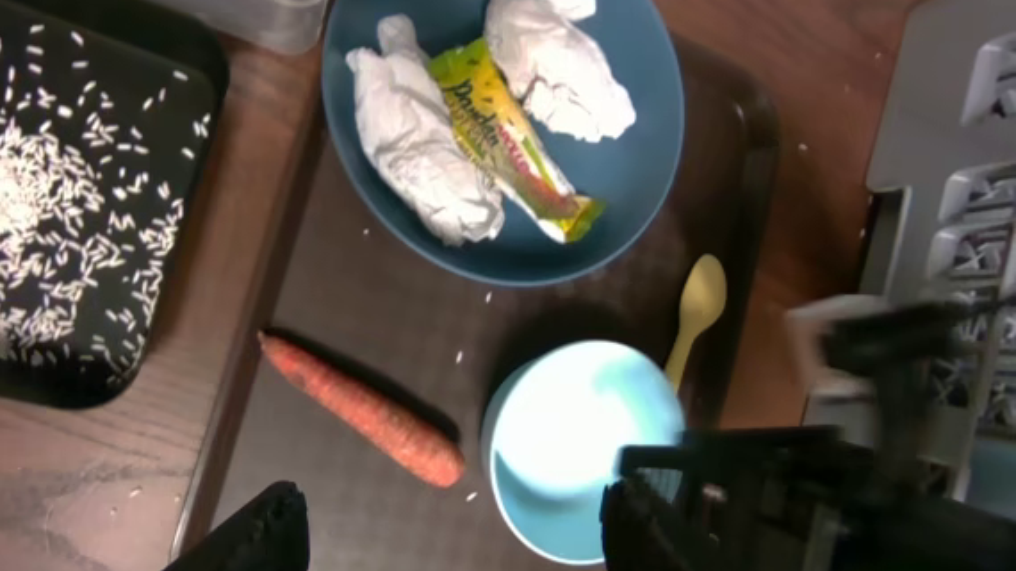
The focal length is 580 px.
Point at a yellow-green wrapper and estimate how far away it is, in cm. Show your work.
Location: (510, 136)
Endpoints: (444, 52), (577, 240)
Size in the image = √((577 − 444)² + (240 − 52)²) = 230 px
Actual size ≈ 12.6 cm
Depth = focal length × actual size / size in the image = 580 × 12.6 / 230 = 31.8 cm
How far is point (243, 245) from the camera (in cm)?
30.8
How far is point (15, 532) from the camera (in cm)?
27.8
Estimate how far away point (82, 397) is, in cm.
26.5
